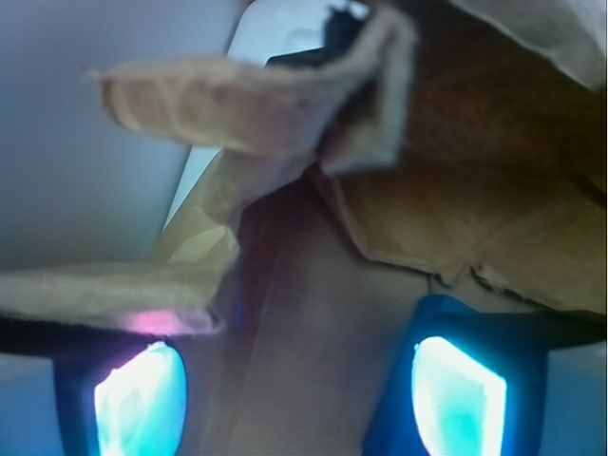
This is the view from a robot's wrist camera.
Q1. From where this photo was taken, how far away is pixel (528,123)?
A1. 12.1cm

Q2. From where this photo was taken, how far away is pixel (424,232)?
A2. 12.0cm

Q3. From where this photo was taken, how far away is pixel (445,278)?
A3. 11.2cm

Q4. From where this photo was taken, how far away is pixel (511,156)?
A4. 13.0cm

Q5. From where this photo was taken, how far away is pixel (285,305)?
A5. 11.8cm

